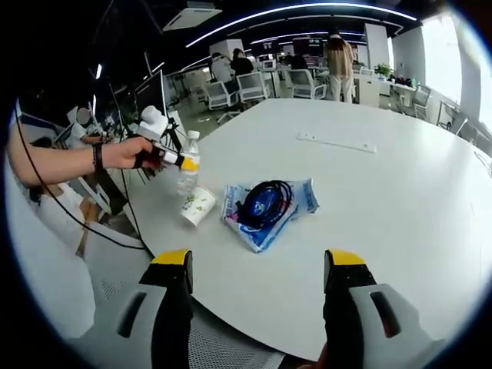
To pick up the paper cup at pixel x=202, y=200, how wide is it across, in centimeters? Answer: Around 5.5 cm
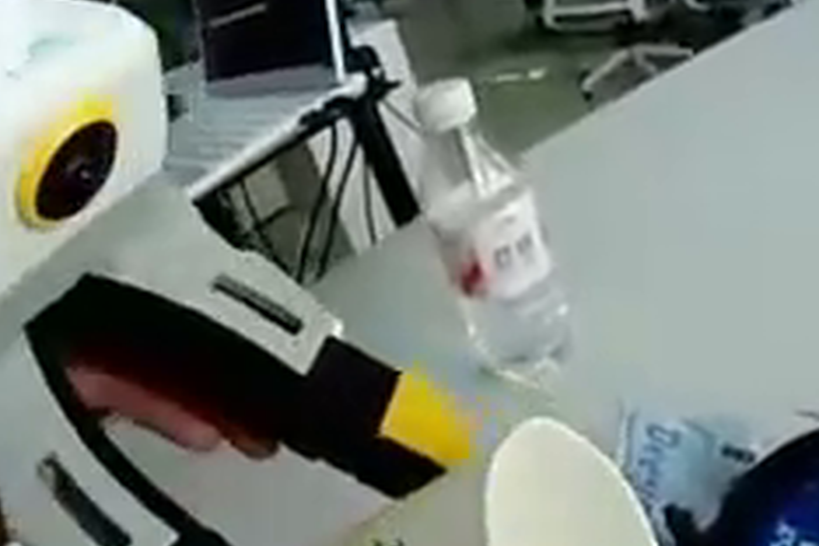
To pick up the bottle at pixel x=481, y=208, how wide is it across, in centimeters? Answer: Around 5.3 cm
